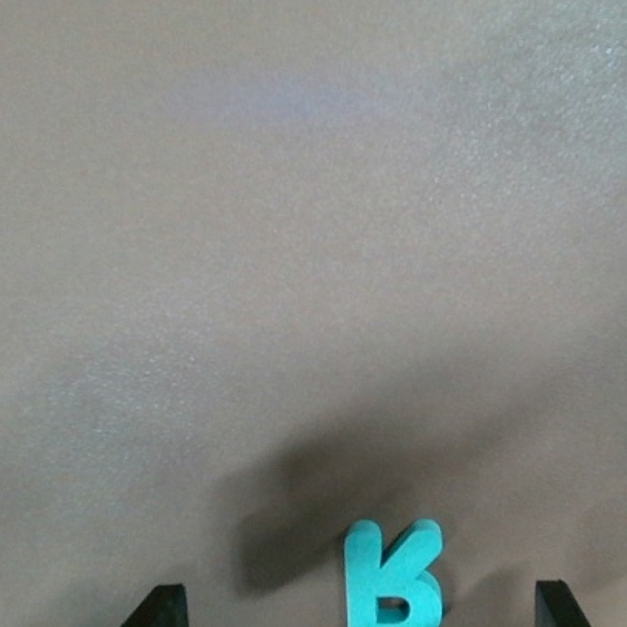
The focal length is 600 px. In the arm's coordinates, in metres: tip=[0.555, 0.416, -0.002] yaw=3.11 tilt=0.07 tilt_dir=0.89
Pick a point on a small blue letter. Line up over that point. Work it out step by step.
Small blue letter: at (389, 578)
Going straight down, the gripper lands at: (362, 590)
Offset right in the picture: about 0.008 m
Offset up in the picture: about 0.006 m
Picture right, in the arm's axes = (cos(yaw), sin(yaw)) = (cos(3.11), sin(3.11)) = (-1.000, 0.032)
Picture up, in the arm's axes = (-sin(yaw), cos(yaw)) = (-0.032, -1.000)
Move = offset right * picture right + offset up * picture up = 0.008 * (-1.000, 0.032) + 0.006 * (-0.032, -1.000) = (-0.008, -0.006) m
New position = tip + move = (0.555, 0.416) + (-0.008, -0.006) = (0.547, 0.410) m
Distance to move = sqrt((-0.008)^2 + (-0.006)^2) = 0.010 m
Already lined up (within 0.02 m)? 0.010 < 0.02, so yes
